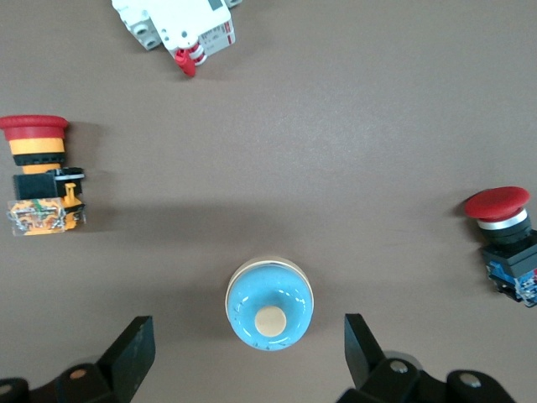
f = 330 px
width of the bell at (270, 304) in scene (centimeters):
6.0
